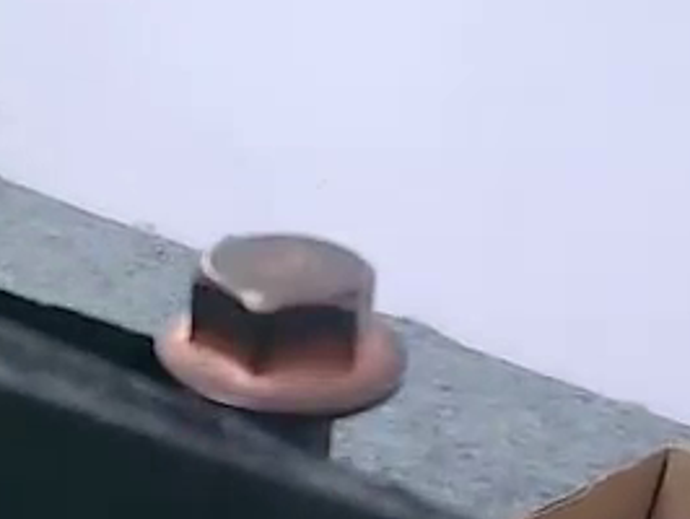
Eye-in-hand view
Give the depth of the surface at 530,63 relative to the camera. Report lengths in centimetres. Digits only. 47.8
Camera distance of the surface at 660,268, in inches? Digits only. 18.1
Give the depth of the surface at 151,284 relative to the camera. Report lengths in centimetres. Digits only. 53.7
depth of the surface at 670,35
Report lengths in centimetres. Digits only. 44.4
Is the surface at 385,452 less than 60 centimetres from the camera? yep
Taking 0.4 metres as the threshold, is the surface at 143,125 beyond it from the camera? yep
